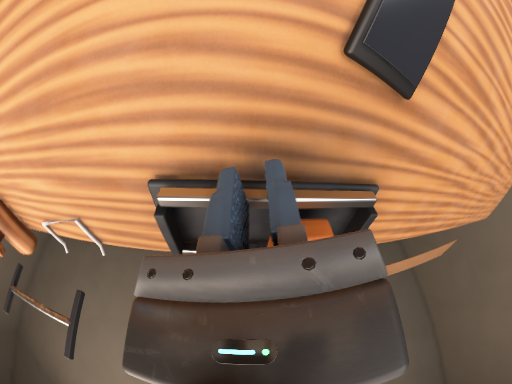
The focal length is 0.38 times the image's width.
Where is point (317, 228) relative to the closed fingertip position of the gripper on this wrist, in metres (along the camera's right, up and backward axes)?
(0.049, -0.034, -0.018)

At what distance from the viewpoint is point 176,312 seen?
0.176 feet

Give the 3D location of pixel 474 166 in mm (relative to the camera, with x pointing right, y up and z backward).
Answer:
(355, 41, -171)

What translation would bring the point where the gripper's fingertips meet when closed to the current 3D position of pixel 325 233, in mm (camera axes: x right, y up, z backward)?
(55, -37, -15)

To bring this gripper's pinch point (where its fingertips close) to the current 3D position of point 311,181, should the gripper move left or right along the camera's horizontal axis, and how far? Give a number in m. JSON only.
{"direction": "right", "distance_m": 0.050}

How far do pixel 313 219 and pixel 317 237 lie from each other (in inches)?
0.71

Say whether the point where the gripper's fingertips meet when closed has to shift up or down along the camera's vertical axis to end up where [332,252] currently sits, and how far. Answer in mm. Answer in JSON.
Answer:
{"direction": "down", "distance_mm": 25}

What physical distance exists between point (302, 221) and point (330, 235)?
26 mm

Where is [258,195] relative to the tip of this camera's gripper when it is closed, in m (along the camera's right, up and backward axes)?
(0.002, -0.007, -0.014)

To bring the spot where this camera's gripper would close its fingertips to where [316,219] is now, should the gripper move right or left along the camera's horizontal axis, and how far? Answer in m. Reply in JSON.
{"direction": "right", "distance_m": 0.050}

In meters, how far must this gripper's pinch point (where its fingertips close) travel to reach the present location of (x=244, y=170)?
0.032

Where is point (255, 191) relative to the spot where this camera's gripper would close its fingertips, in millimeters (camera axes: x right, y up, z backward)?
(0, -4, -16)

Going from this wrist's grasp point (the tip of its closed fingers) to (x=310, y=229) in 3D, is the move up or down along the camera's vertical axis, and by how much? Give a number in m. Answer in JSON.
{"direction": "down", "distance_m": 0.034}

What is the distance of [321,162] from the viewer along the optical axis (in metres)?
0.158

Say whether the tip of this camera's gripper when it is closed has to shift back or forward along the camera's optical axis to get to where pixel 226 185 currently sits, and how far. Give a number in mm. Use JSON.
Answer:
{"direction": "back", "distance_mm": 25}

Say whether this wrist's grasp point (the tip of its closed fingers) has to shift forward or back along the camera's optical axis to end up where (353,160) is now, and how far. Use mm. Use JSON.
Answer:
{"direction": "forward", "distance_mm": 27}

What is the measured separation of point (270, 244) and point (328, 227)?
51mm

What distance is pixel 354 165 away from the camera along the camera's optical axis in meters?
0.162

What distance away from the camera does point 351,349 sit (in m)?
0.036

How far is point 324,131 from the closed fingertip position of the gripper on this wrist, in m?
0.067
